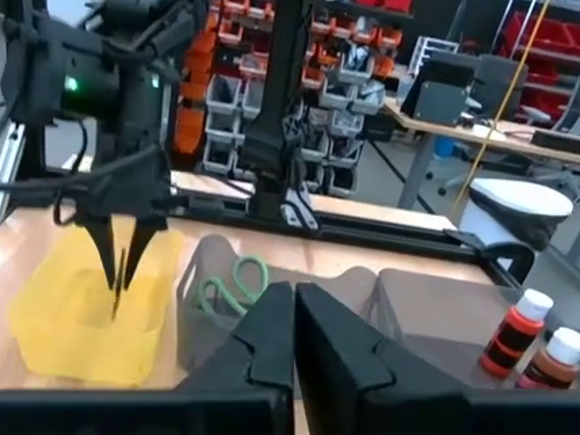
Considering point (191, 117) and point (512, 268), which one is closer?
point (512, 268)

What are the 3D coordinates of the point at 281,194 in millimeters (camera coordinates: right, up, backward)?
(-15, 35, -675)

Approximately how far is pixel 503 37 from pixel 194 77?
3.33 meters

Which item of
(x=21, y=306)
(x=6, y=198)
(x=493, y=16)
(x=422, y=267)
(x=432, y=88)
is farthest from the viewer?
(x=493, y=16)

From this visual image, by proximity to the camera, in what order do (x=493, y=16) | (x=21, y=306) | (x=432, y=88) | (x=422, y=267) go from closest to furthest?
(x=21, y=306)
(x=422, y=267)
(x=432, y=88)
(x=493, y=16)

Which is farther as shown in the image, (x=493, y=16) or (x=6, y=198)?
(x=493, y=16)

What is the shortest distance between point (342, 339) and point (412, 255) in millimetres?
673

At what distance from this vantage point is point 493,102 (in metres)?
3.04

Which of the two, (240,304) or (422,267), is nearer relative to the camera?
(240,304)

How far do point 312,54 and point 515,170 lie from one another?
7.826 feet

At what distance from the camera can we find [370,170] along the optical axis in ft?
11.80

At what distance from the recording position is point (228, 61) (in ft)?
7.35

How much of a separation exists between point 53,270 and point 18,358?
86mm

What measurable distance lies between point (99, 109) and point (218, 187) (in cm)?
42.6

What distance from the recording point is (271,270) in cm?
49.0

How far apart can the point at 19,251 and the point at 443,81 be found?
202.8 cm

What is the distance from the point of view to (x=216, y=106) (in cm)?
220.8

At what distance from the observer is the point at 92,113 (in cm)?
33.7

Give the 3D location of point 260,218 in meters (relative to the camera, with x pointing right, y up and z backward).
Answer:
(-0.047, -0.002, -0.684)

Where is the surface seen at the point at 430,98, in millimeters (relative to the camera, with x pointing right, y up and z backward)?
(651, 559, -2145)

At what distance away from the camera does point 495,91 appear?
9.949 feet

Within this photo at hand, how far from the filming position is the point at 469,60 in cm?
212.9

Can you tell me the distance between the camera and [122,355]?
0.36 m
